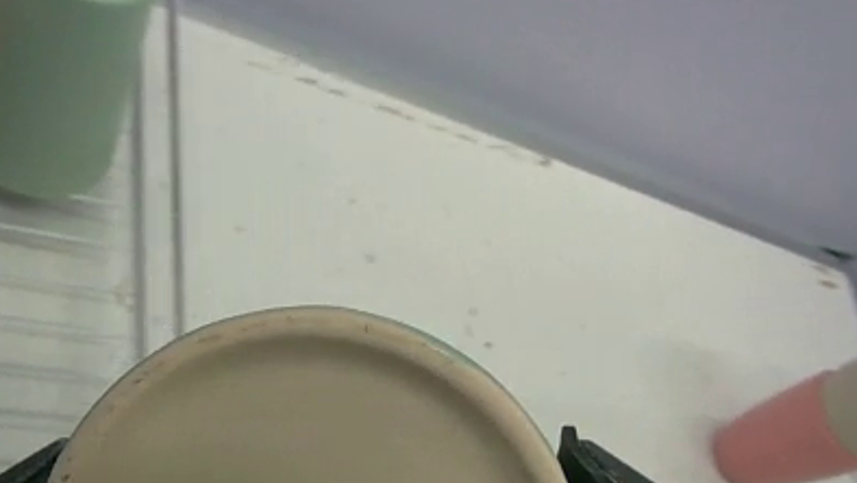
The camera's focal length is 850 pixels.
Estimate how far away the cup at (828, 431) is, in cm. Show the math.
True size ≈ 7.5 cm
Edges: (814, 377), (840, 474)
Size in pixels = √((840 − 814)² + (474 − 377)²) = 100 px
Distance from the camera = focal length × true size ÷ size in pixels = 850 × 7.5 ÷ 100 = 63.8 cm
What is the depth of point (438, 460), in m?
0.11
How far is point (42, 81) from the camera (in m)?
0.38
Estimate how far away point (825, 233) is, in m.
0.95
